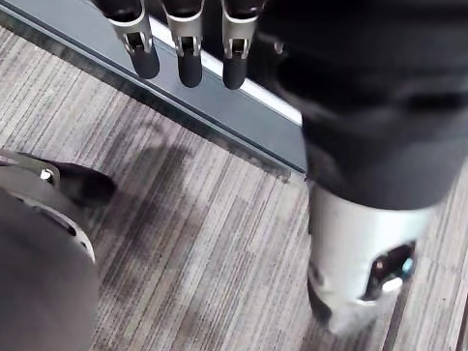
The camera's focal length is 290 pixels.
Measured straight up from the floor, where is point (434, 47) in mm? 546 millimeters.
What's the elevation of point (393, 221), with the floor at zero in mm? 516 millimeters.
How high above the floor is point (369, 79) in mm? 536 millimeters.
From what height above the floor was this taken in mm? 583 millimeters.
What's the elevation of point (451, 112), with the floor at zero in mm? 540 millimeters.
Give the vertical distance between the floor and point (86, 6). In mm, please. 134 millimeters.
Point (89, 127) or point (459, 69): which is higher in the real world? Point (459, 69).
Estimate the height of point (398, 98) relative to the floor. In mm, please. 538 millimeters.
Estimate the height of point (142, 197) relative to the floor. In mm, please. 0 millimeters.
